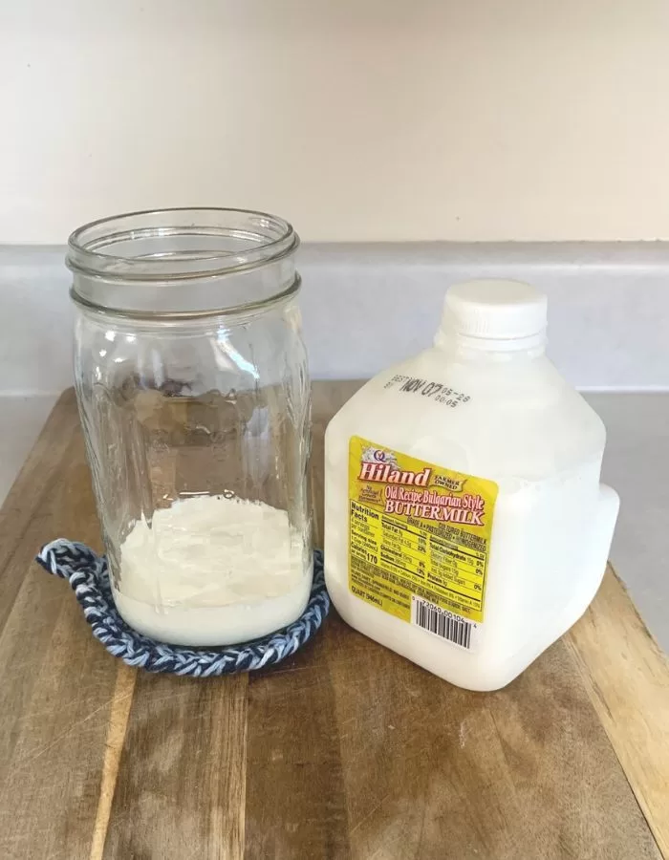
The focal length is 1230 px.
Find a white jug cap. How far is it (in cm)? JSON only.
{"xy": [495, 312], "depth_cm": 43.0}
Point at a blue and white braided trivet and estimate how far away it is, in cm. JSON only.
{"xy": [162, 653], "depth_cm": 47.2}
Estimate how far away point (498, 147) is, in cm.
66.2
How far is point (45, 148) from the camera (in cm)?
65.7
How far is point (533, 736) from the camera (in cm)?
44.9
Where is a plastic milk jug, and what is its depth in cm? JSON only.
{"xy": [468, 495], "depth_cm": 43.3}
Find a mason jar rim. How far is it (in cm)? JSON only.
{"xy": [181, 256], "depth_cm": 50.6}
